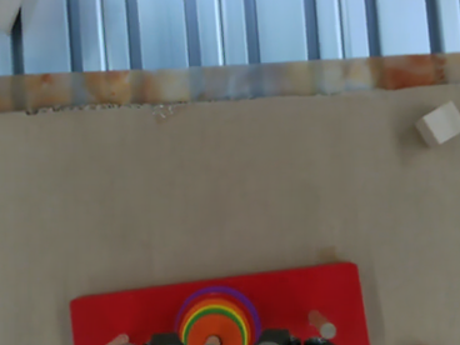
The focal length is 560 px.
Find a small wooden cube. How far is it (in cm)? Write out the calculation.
Pixel: (441, 124)
Edge pixels: (432, 111), (449, 139)
Size in the image = sqrt((449 - 432)**2 + (139 - 111)**2) = 33 px
True size ~ 2.0 cm
Depth = focal length * true size / size in the image = 560 * 2.0 / 33 = 33.9 cm
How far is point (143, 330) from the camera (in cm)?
34.8
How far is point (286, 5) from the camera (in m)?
0.383
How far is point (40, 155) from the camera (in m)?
0.374
